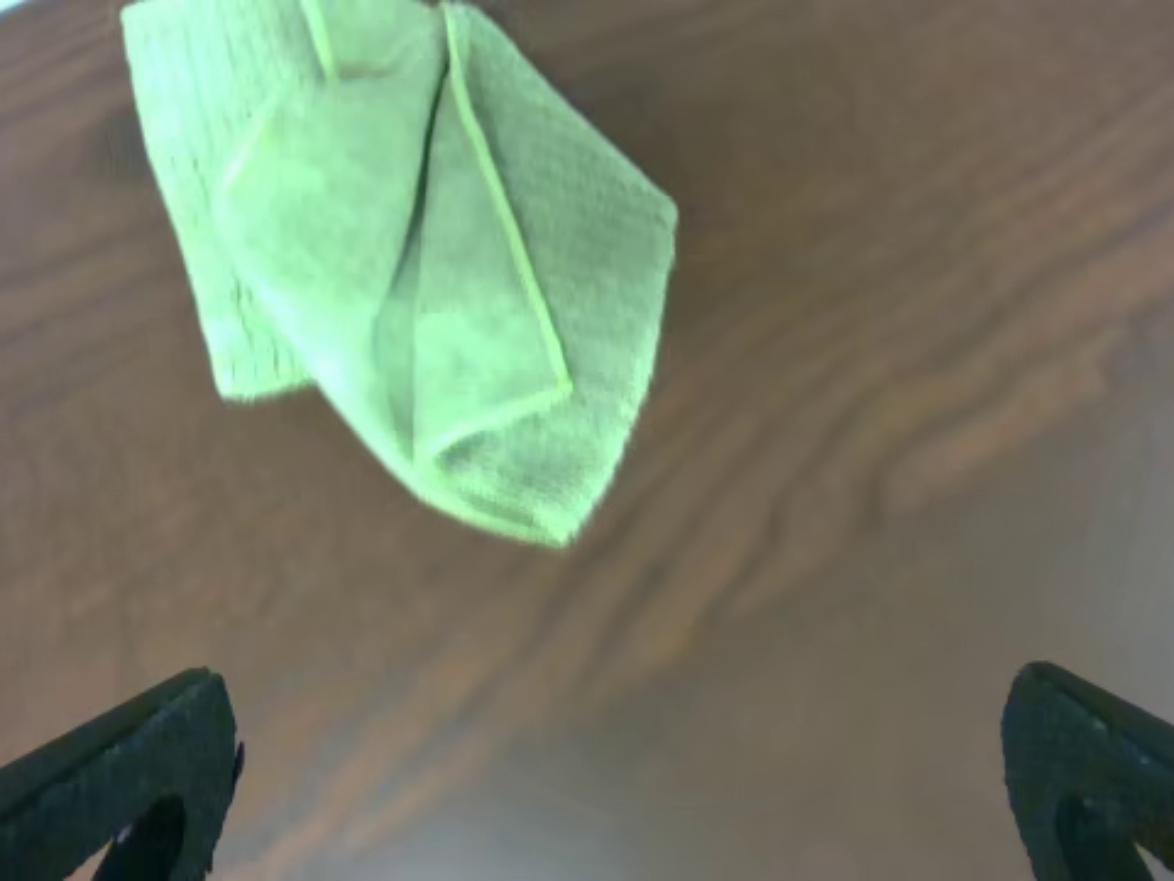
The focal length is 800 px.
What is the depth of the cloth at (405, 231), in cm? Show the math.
Actual span ≈ 22.0 cm
Endpoints: (135, 90), (651, 360)
Span in pixels = √((651 − 135)² + (360 − 90)²) = 582 px
Distance from the camera = focal length × actual span ÷ span in pixels = 800 × 22.0 ÷ 582 = 30.2 cm
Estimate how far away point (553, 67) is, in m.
0.32
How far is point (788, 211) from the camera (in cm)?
30.5
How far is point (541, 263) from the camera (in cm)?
28.0
